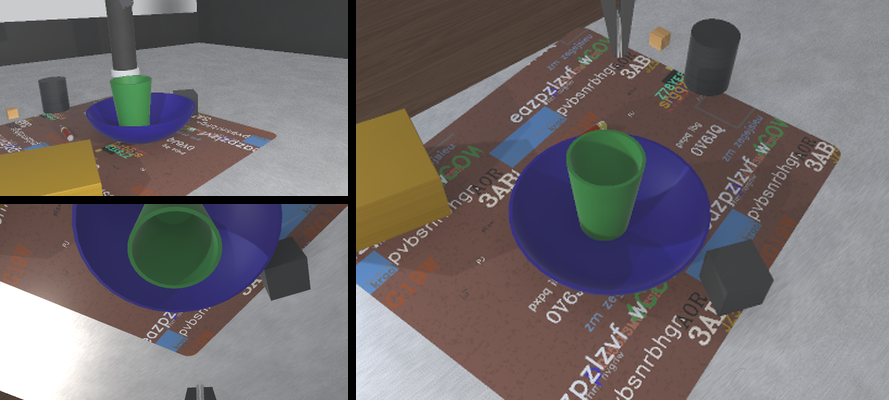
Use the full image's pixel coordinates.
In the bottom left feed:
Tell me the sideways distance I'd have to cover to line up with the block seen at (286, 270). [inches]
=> My estimate is 3.5 in right.
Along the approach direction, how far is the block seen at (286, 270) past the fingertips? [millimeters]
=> 176 mm more.
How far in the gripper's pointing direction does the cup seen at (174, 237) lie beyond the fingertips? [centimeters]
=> 17.0 cm forward.
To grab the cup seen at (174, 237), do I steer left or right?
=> Left, that's it.
